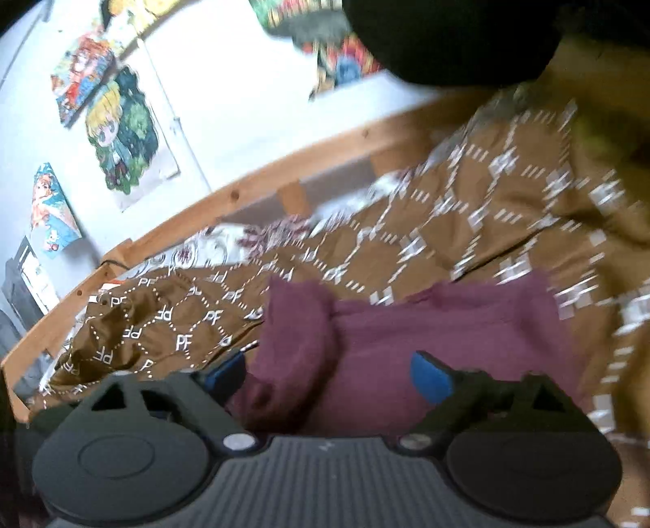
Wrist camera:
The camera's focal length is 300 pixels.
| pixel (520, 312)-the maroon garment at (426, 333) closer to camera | Pixel (520, 312). |
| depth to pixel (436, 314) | 0.25 metres. |
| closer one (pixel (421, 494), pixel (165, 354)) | Pixel (421, 494). |
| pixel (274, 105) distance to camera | 0.52 metres. |
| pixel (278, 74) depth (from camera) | 0.49 metres. |
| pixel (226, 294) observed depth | 0.46 metres. |
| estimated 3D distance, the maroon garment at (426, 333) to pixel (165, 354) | 0.39 metres. |
